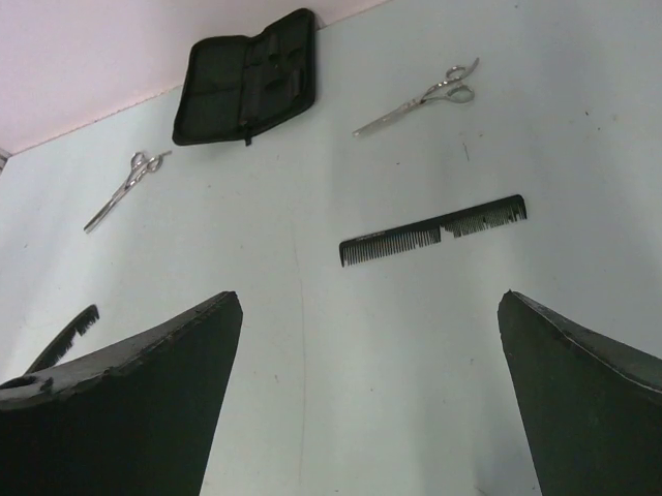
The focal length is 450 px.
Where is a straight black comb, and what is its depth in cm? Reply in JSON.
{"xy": [500, 212], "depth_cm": 40.9}
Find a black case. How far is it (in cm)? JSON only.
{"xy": [249, 80], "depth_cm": 64.0}
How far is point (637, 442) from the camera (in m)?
0.073
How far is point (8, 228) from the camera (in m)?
0.731
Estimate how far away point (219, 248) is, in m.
0.523
